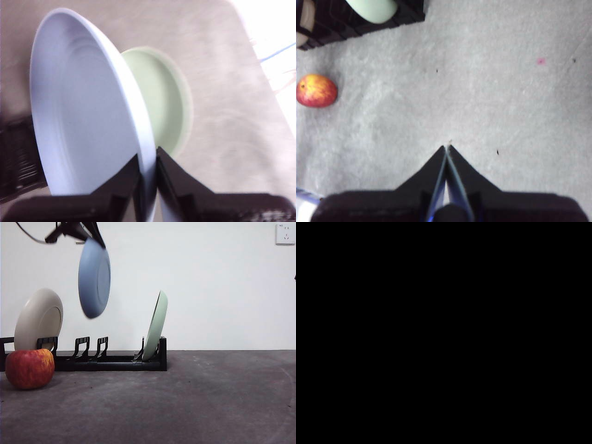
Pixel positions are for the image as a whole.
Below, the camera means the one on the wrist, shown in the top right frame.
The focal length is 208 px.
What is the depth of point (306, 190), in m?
0.478
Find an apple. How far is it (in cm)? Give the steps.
Location: (316, 90)
Edge pixels: (316, 74), (316, 108)
Span in the image = 108 - 74 = 34 px
Physical span ≈ 7.0 cm
Distance = focal length * physical span / span in the image = 208 * 7.0 / 34 = 42.8 cm
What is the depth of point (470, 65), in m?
0.320
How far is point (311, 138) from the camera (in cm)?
49.5
